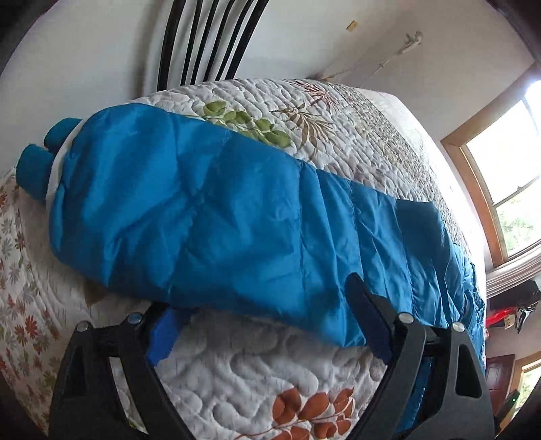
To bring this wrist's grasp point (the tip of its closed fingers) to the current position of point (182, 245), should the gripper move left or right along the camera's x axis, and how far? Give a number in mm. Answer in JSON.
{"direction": "left", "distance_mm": 45}

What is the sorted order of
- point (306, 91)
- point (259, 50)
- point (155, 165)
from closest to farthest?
point (155, 165) < point (306, 91) < point (259, 50)

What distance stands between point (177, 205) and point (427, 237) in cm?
23.9

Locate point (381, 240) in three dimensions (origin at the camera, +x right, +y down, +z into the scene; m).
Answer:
(0.094, 0.016, 0.161)

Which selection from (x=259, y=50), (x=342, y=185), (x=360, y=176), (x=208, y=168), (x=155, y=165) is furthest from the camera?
(x=259, y=50)

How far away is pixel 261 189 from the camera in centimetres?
12.8

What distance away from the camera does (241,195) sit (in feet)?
0.396

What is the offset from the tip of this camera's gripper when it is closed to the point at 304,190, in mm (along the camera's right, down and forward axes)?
(24, -58, 16)

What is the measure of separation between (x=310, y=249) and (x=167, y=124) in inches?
4.87

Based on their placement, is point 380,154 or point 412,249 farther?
point 380,154

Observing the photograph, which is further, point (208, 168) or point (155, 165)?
point (208, 168)

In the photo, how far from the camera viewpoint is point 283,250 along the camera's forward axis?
0.117m

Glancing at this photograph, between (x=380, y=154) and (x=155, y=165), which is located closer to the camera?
(x=155, y=165)

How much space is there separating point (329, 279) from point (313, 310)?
0.88 inches

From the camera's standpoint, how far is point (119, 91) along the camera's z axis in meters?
0.470

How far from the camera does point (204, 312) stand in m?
0.108

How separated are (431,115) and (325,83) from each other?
1550 millimetres

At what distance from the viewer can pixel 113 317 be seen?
81 mm

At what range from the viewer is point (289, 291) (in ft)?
0.356

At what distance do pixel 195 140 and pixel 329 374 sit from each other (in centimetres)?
19.1

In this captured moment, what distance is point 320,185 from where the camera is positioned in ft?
0.516

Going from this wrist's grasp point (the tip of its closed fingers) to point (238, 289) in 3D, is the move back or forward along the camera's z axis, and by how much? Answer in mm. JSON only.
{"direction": "back", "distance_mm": 34}

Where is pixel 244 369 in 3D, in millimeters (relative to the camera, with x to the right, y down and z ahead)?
(-16, 87, 101)

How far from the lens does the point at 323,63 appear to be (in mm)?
1101

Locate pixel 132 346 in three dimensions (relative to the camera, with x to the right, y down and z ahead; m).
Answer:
(-0.051, 0.045, 0.054)

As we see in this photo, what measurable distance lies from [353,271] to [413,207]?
0.131 meters

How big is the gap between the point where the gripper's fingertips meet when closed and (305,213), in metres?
0.047
